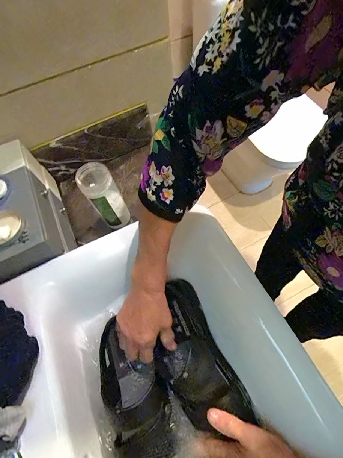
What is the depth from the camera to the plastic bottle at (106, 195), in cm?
45.2
